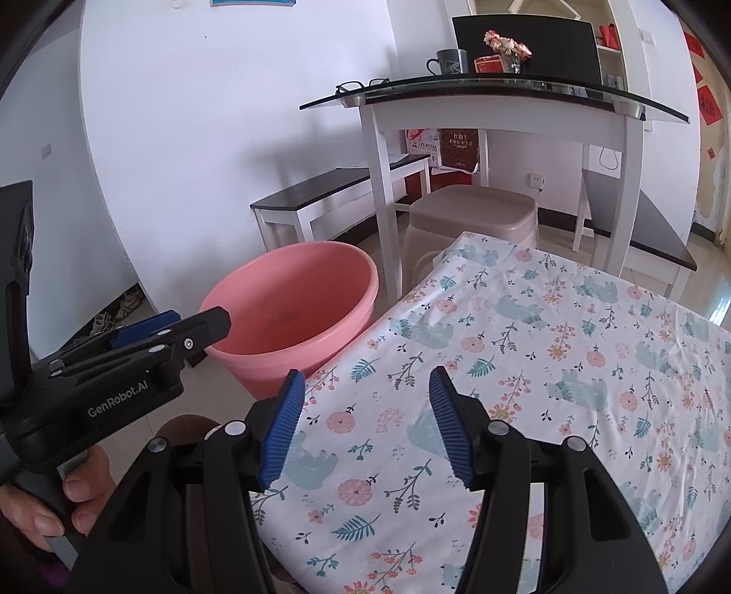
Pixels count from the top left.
Query: please estimate depth for the bucket located at (293, 311)
(Unit: m)
Result: 0.440 metres
Query: please estimate depth for the cloth located at (548, 347)
(Unit: m)
Result: 0.228 metres
Query: please estimate depth for the spot at pixel (362, 273)
(Unit: m)
Result: 0.328 metres
Query: please estimate depth for the spot at pixel (369, 370)
(Unit: m)
Result: 0.246 metres
Query: please estimate depth for the spot at pixel (390, 150)
(Unit: m)
Result: 1.584 metres
